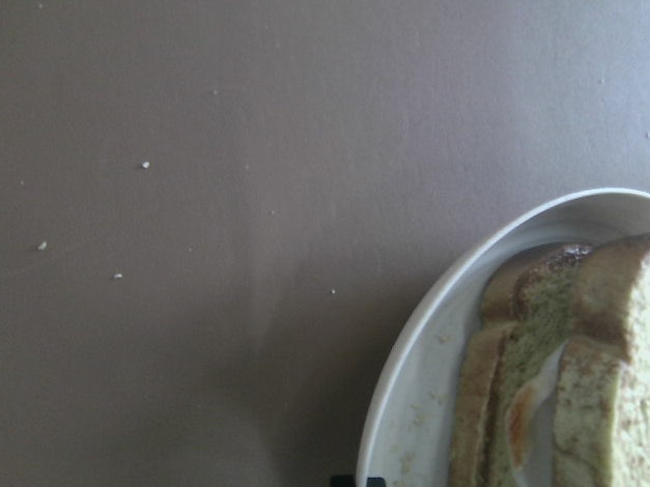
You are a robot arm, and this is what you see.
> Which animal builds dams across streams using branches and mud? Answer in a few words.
The beaver
> Distance of the spot at column 649, row 309 from the lens? Round it.
16 centimeters
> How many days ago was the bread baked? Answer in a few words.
Can't tell from the photo
> How much distance separates the camera from the slices at pixel column 572, row 390? Round it.
16 centimeters
> distance the white fried egg at pixel column 531, row 420 and the slices at pixel column 572, row 390
Round it.
2 centimeters
> Does the white fried egg at pixel column 531, row 420 fall at a range of less than 31 centimeters from the camera? Answer yes or no.
yes
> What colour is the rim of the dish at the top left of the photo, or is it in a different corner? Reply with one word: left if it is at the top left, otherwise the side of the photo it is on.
Right
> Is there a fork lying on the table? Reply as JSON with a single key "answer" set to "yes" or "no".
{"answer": "no"}
